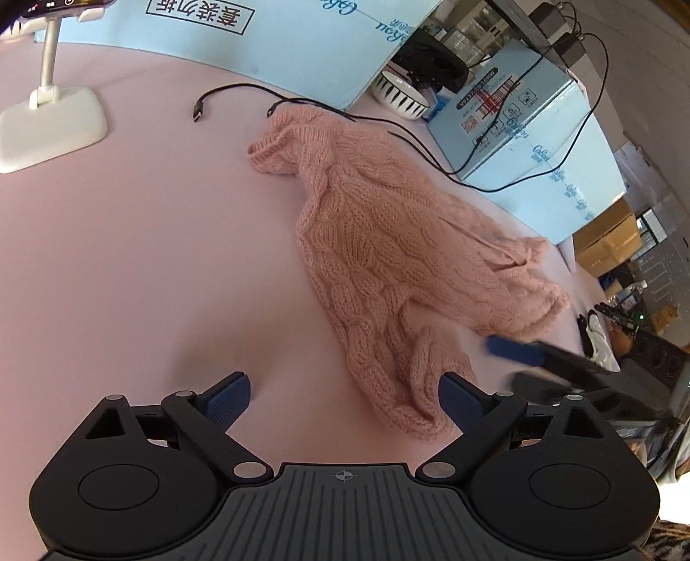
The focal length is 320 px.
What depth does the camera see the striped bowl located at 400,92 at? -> roughly 45.0 cm
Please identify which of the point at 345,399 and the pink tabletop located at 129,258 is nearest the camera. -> the pink tabletop located at 129,258
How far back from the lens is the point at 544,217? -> roughly 60.8 cm
